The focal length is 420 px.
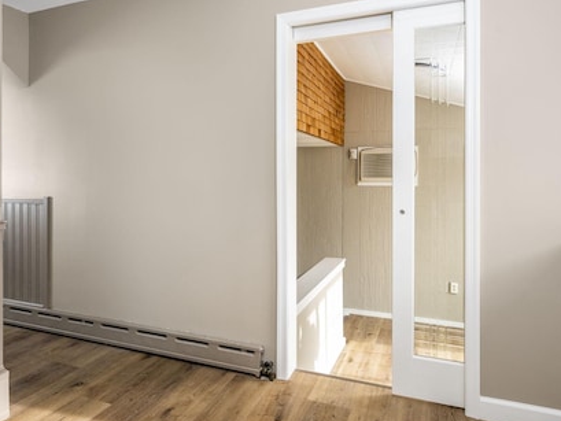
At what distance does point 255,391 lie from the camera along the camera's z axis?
2482 mm

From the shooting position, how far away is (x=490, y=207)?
7.22 feet

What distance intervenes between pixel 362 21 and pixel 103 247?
233 cm

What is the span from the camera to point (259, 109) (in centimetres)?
257

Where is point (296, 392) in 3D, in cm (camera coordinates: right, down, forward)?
(8, 103, 248)

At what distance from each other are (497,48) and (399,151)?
676mm

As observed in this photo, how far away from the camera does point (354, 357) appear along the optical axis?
428cm

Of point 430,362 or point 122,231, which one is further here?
point 122,231

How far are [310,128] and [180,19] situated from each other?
158 cm

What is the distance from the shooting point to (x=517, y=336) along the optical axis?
2204mm

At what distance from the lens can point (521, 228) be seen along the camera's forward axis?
2160mm

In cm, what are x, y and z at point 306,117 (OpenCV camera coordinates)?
(22, -83, 373)

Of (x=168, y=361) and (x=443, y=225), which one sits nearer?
(x=443, y=225)

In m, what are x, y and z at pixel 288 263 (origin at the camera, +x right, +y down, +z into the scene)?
(0.04, 0.32, 2.61)

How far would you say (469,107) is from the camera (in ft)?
7.16

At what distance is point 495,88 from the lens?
2140 mm

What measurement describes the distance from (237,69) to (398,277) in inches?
61.8

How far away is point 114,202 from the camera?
299cm

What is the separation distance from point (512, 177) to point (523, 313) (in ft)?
2.16

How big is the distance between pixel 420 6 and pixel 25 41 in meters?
2.93
